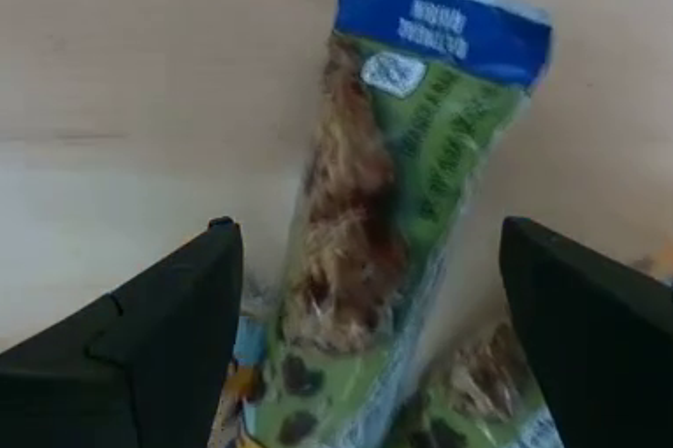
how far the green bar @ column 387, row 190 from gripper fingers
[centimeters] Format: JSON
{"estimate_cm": 1.9}
